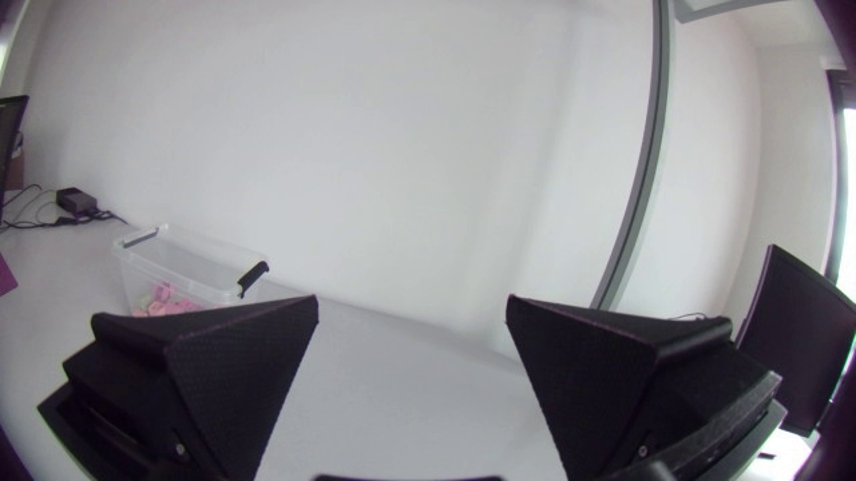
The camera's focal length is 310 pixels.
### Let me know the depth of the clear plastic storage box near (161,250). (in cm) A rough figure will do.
48 cm

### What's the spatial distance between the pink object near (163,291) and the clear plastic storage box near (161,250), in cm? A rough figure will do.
20 cm

